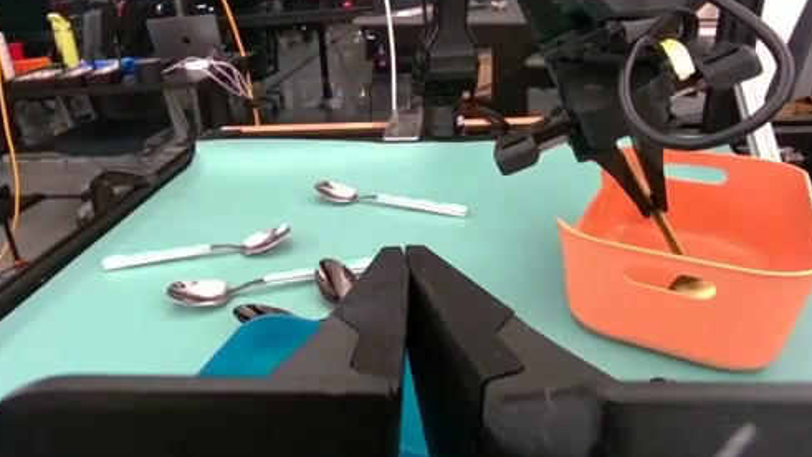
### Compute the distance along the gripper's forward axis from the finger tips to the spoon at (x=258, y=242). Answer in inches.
14.2 in

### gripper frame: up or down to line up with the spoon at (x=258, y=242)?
down

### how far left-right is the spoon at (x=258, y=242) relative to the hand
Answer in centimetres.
9.9 cm left

